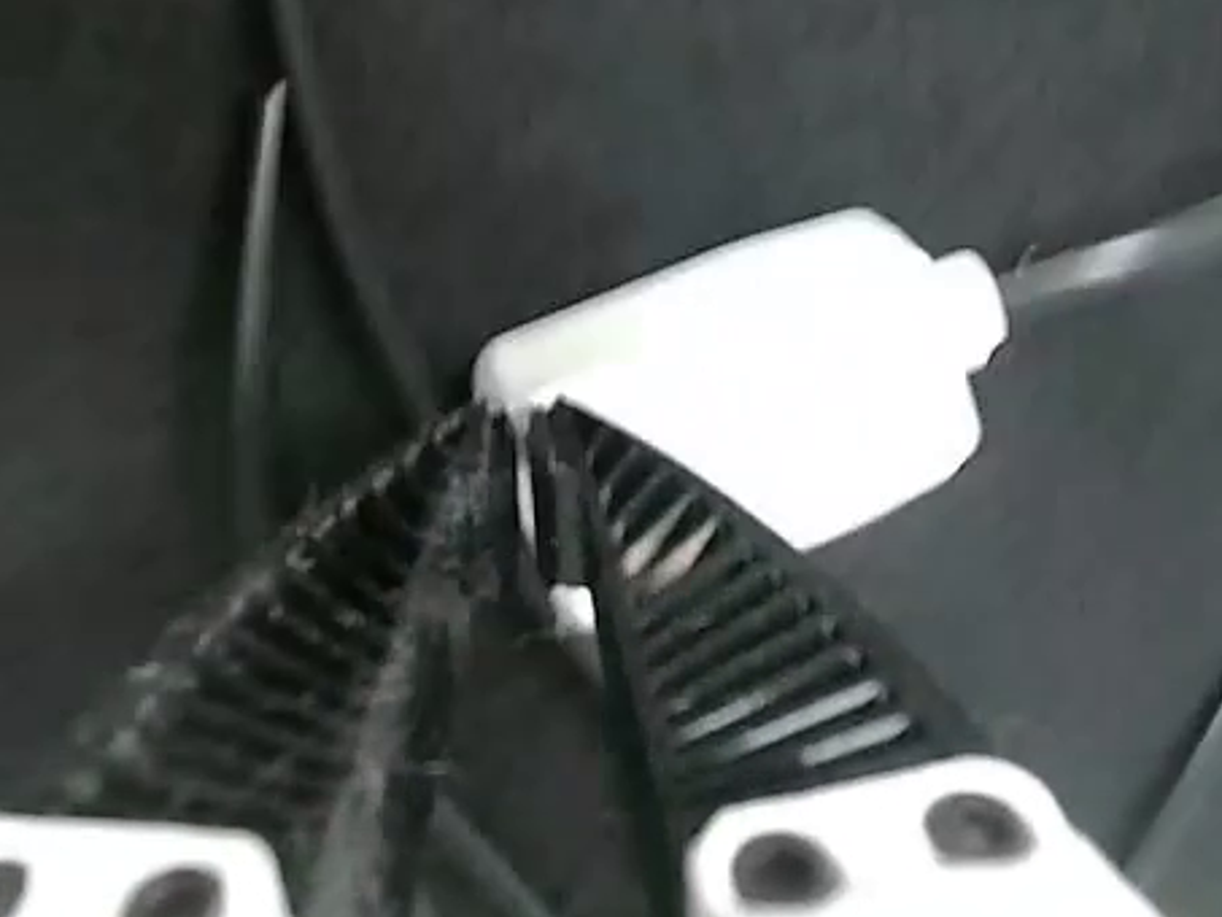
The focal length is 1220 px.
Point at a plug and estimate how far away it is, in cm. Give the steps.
Position in the image: (775, 365)
Edge pixels: (703, 255), (819, 543)
Size in the image = √((819 - 703)² + (543 - 255)²) = 310 px
Actual size ≈ 3.8 cm
Distance = focal length · actual size / size in the image = 1220 · 3.8 / 310 = 15.0 cm
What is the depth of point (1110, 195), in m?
0.165
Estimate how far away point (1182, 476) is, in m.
0.186
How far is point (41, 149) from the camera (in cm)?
11.6
